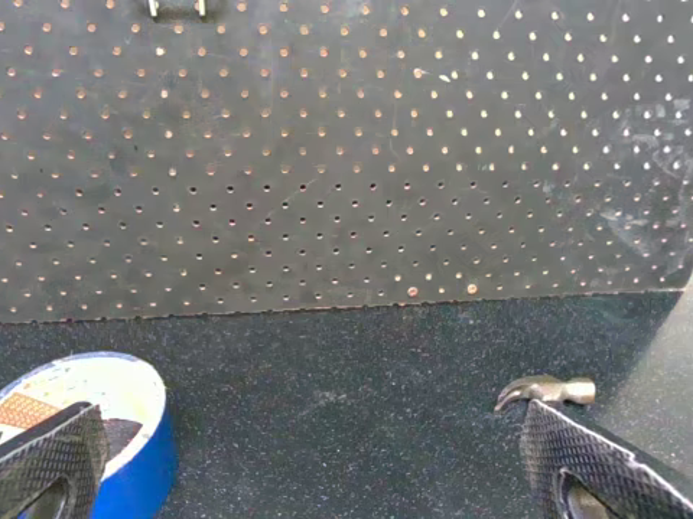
Relative to the camera, pixel 212,225 sits at a depth of 34 cm.
The range from the camera to pixel 254,263 is 36 cm.
The distance between the lens and pixel 324,277 is 38 cm.
The camera sees pixel 682,170 at a depth of 39 cm.
Seen from the camera, pixel 137,129 lies at a depth of 30 cm.
The distance separating pixel 254,263 and pixel 480,62 is roughly 21 cm.
The camera sees pixel 166,365 at a depth of 32 cm.
